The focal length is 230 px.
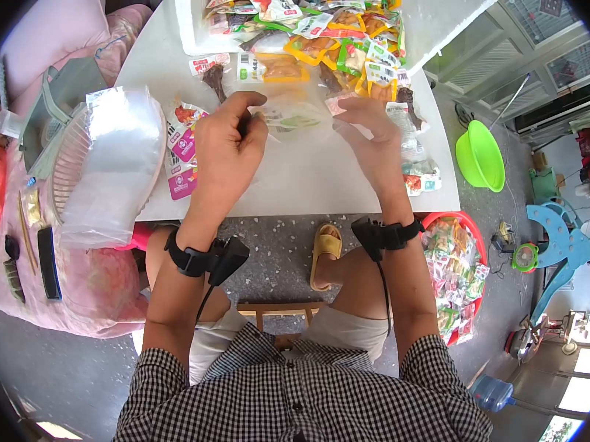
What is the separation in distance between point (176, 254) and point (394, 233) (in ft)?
0.909

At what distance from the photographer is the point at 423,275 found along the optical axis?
0.918ft

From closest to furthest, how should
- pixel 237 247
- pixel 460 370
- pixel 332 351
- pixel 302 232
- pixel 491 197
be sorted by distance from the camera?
1. pixel 237 247
2. pixel 332 351
3. pixel 302 232
4. pixel 460 370
5. pixel 491 197

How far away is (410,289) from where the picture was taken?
284 millimetres

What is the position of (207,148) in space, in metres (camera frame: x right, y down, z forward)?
(-0.080, -0.066, 0.186)

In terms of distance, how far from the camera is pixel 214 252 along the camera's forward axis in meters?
0.261

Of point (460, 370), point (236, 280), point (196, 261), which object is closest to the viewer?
point (196, 261)

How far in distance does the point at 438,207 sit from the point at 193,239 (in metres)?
0.493

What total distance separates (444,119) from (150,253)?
156.6cm

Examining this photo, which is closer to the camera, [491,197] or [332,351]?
[332,351]

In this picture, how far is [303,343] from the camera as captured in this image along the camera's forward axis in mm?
405

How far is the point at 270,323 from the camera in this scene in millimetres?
778

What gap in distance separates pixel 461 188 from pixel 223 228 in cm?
134.4

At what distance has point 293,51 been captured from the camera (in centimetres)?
34.5

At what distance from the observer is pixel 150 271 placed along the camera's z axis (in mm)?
308

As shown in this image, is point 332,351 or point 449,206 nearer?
point 332,351

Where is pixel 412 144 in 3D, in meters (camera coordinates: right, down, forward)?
(0.249, -0.163, 0.413)

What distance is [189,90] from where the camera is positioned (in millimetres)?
325

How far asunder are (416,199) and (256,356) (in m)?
0.452

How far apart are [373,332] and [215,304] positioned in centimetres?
30.1

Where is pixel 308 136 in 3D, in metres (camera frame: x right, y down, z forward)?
(0.023, -0.150, 0.381)

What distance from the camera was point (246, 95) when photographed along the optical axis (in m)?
0.191

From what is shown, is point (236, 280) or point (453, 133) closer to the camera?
point (236, 280)
